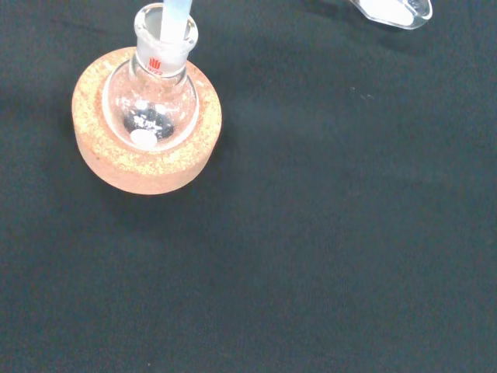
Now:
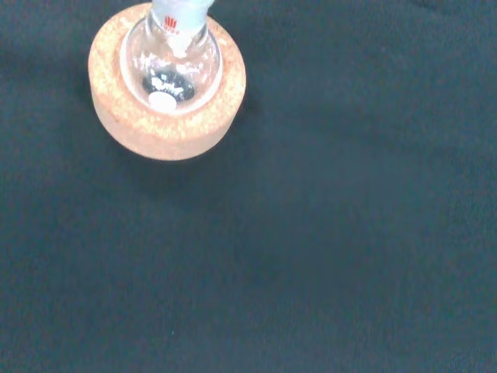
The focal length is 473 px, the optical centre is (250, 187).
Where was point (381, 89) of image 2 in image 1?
[352, 126]
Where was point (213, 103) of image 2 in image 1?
[190, 141]
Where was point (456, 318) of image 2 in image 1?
[426, 346]
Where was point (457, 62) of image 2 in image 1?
[424, 100]
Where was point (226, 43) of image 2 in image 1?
[203, 85]
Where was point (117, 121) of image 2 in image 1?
[98, 159]
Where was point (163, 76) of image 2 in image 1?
[143, 116]
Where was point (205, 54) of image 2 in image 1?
[184, 95]
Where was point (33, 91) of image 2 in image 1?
[18, 130]
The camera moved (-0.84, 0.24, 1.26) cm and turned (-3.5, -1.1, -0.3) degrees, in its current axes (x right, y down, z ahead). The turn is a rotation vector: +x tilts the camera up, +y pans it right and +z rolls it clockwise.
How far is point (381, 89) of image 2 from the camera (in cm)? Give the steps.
Same point in image 1: (352, 126)
Lens distortion: small
Without the rotation = (352, 126) rotated by (3.5, 1.1, 0.3) degrees = (363, 97)
Disparity in x = 363 - 381 = -18 px
Pixels from centre = 363 - 250 = 113 px
Depth = (focal length * move right - pixels from centre * move ahead) / disparity = (473 * (-0.84) - 113 * 1.26) / (-18) = (-397.32 - 142.38) / (-18) = -539.7 / (-18) = 30.0 cm
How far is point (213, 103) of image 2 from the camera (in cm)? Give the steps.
Same point in image 1: (190, 141)
Lens distortion: small
Without the rotation = (190, 141) rotated by (3.5, 1.1, 0.3) degrees = (199, 111)
Disparity in x = 199 - 213 = -14 px
Pixels from centre = 199 - 250 = -51 px
Depth = (focal length * move right - pixels from centre * move ahead) / disparity = (473 * (-0.84) - (-51) * 1.26) / (-14) = (-397.32 - (-64.26)) / (-14) = -333.06 / (-14) = 23.8 cm
